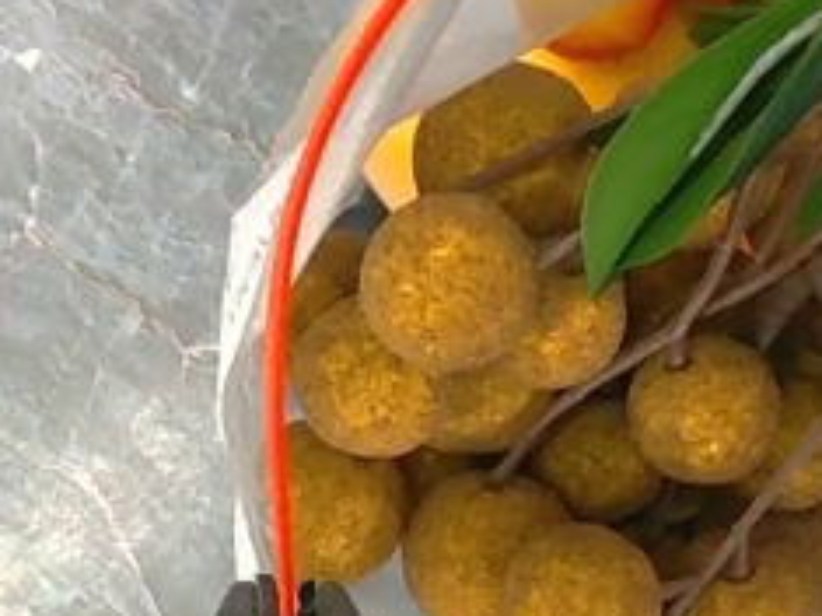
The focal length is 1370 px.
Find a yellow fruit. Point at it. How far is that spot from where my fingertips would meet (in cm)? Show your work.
Where the fingertips would meet: pixel (290, 600), depth ≈ 14.9 cm
Yellow fruit: pixel (452, 281), depth ≈ 16.5 cm
Ahead = object depth - fingertip depth = 16.5 - 14.9 = 1.6 cm
Right of the fingertips ≈ 1.9 cm
Down from the fingertips ≈ -3.7 cm
Total distance = √(ahead² + right² + down²) = √(1.6² + 1.9² + (-3.7)²) = 4.5 cm
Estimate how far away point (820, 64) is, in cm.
15.3
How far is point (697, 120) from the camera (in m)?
0.16
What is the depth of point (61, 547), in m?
0.37
